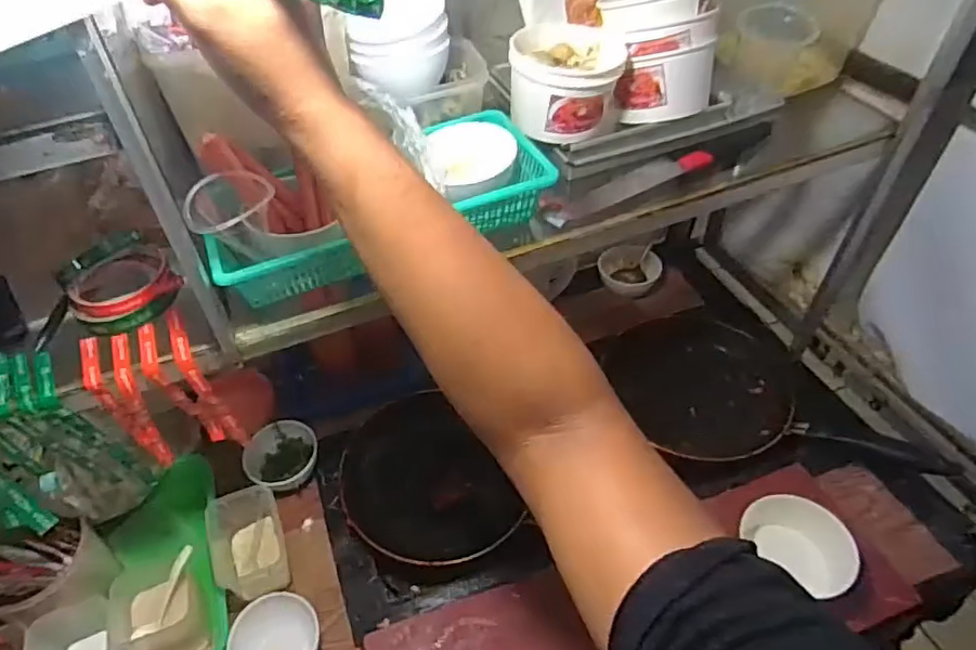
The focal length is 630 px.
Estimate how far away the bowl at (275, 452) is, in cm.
80.7
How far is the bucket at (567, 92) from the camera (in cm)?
61.3
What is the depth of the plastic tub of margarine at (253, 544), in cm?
72.8
